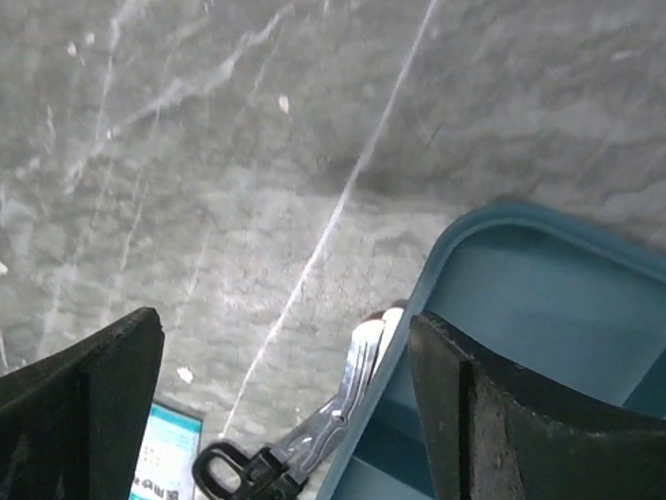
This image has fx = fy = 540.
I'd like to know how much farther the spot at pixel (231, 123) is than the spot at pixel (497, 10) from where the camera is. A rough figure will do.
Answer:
38 mm
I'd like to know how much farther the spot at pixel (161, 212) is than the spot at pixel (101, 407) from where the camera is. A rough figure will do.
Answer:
113 mm
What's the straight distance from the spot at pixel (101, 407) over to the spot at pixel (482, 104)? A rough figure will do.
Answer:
135 mm
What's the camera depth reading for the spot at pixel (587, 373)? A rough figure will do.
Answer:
182 mm
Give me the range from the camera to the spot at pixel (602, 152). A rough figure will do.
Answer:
161 mm
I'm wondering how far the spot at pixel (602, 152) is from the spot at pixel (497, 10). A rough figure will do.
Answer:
52 mm
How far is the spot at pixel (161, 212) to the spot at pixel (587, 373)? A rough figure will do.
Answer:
169 mm
